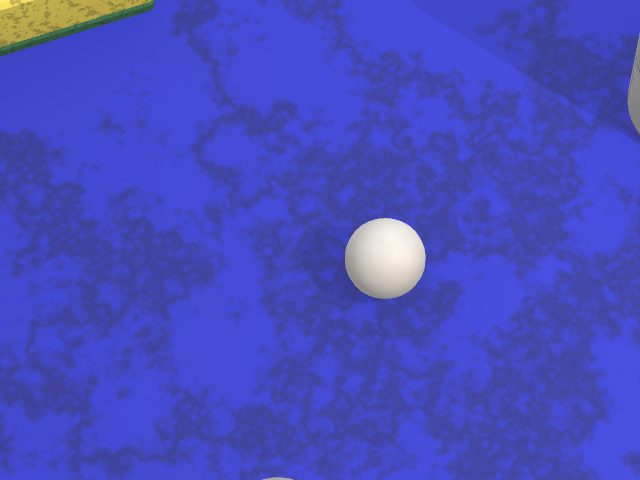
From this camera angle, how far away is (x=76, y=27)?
42.97 inches

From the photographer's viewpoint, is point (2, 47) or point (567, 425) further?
point (2, 47)

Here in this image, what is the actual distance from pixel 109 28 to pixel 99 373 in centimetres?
15.7

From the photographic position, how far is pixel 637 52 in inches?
40.89

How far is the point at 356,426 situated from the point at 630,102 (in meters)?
0.177

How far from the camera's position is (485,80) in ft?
3.559

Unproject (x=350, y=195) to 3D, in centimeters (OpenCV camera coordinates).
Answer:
(1.2, -1.8, 106.2)

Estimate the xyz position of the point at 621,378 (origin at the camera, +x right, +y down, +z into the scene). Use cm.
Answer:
(11.8, 5.4, 102.5)

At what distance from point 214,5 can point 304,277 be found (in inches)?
5.20

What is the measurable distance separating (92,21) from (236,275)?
0.130 m

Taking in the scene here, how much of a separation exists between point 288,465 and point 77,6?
0.213 metres

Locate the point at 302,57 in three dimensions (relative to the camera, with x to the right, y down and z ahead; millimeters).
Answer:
(-7, -76, 1090)

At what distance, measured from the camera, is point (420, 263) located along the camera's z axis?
1023 millimetres

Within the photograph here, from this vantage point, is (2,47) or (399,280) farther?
(2,47)

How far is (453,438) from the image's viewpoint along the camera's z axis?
3.328 feet

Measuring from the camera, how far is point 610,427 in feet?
3.333

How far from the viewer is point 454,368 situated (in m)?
1.027

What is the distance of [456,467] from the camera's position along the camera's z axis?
3.311 feet

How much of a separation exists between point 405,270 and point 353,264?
21 millimetres

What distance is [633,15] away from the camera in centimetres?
109.8
